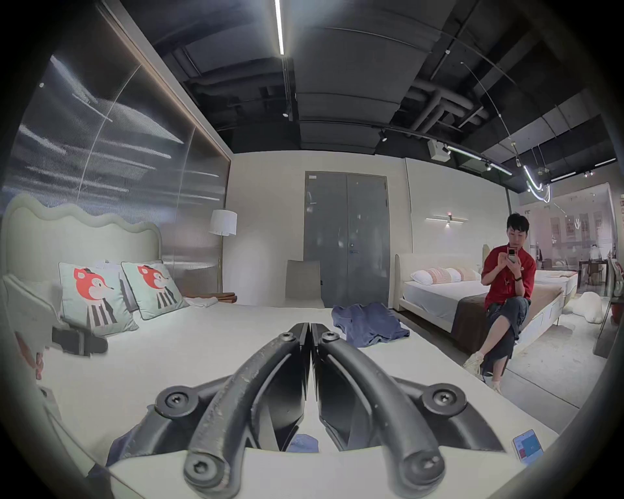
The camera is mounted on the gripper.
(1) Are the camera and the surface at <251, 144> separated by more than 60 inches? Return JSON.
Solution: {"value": true}
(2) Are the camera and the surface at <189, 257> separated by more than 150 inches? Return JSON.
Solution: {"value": false}
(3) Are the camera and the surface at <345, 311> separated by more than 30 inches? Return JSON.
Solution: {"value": true}
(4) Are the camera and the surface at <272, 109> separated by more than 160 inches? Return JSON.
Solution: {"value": false}
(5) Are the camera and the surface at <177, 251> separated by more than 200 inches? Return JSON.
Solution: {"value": false}
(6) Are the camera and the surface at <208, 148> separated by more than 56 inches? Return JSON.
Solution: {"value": true}
